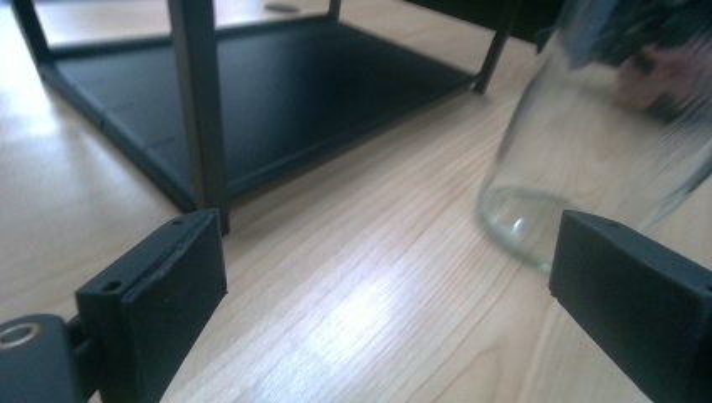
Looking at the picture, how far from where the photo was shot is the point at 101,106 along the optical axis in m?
0.212

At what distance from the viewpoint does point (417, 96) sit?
290 mm

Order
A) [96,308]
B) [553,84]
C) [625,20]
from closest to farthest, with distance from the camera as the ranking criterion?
[96,308] < [625,20] < [553,84]

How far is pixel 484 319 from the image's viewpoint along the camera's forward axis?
155mm

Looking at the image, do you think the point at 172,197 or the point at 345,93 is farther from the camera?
the point at 345,93

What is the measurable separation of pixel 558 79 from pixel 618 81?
0.021 metres

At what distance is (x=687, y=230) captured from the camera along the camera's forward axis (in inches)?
8.81

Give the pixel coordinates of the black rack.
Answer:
[276,93]

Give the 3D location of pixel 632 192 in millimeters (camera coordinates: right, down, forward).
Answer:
(107, -4, 141)

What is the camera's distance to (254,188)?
0.181 m

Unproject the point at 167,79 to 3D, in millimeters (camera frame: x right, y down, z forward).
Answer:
(-130, -84, 249)

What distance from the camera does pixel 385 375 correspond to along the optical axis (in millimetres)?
132

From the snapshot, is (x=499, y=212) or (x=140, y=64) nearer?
(x=499, y=212)

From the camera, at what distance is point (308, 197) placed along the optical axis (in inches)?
7.89

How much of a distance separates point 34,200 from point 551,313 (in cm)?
24.5

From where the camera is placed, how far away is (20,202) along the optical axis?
16.9 cm

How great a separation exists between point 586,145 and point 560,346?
0.271 feet

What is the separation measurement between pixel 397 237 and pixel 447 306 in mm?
43
